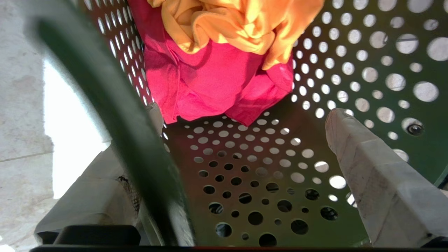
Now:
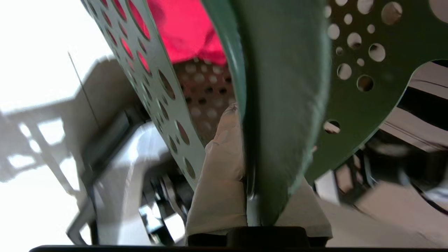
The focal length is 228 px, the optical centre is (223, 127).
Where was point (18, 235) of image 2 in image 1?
out of view
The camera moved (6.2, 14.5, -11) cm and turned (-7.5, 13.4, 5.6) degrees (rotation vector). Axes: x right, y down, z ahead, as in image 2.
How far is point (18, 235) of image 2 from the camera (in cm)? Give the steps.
In image 1: out of view, so can't triangulate
Depth by eye ≈ 60.9 cm
